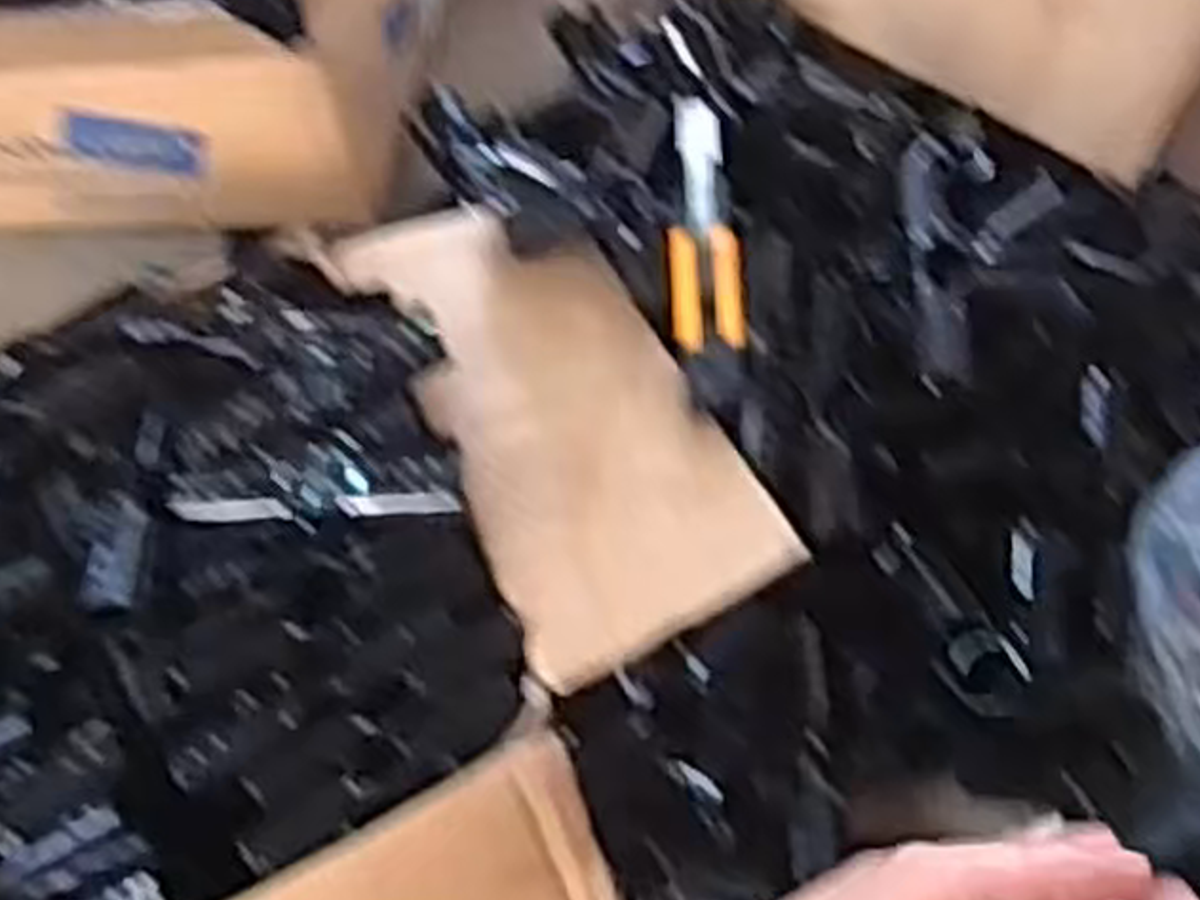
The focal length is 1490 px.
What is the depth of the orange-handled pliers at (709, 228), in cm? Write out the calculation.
Opposite edges: (691, 97), (706, 353)
Physical size across the line of sight ≈ 13.8 cm
Size in the image = √((706 − 691)² + (353 − 97)²) = 256 px
Distance = focal length × physical size ÷ size in the image = 1490 × 13.8 ÷ 256 = 80.3 cm
